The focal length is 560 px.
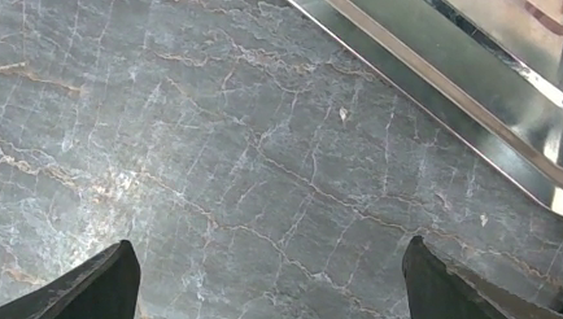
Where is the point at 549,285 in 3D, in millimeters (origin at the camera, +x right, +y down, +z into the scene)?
(109, 52, 227)

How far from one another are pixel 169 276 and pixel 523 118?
162 mm

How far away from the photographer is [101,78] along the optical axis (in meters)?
0.246

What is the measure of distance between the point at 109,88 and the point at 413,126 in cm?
13.1

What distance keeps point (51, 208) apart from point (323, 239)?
0.386 feet

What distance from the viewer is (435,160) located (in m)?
0.235

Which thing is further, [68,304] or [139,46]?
[139,46]

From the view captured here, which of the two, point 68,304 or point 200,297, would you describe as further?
point 200,297

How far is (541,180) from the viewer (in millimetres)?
228

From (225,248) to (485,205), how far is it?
11.0 cm

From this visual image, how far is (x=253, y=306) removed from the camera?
9.08 inches

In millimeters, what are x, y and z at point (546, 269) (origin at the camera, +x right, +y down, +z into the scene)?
(109, 45, 228)

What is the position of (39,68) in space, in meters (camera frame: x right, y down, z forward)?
(-0.107, -0.040, 0.248)

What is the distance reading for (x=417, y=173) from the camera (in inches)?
9.25

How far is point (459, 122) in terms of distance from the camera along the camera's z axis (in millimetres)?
234

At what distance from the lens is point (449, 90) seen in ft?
0.778

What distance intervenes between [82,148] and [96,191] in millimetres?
20

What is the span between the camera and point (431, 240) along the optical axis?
23.1 centimetres

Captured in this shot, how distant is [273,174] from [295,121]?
0.024 meters

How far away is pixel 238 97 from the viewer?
242 millimetres

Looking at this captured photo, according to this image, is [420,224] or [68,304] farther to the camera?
[420,224]
